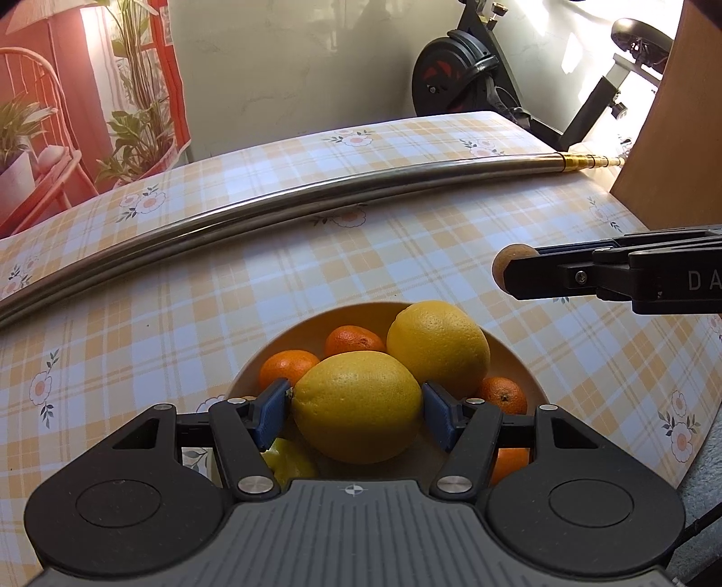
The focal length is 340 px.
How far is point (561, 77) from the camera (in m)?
0.84
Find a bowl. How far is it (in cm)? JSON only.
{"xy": [419, 463], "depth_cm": 16.1}
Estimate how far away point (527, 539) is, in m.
0.04
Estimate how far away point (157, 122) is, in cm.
77.9
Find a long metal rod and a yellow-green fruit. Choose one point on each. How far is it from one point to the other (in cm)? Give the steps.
Long metal rod: at (204, 229), depth ~ 26.2 cm
Yellow-green fruit: at (357, 404), depth ~ 12.6 cm
Gap in the image plane ~ 16.5 cm
Depth gap = 26.2 - 12.6 = 13.6 cm
Distance = sqrt(gap in the image plane**2 + depth gap**2) = sqrt(16.5**2 + 13.6**2) = 21.4 cm
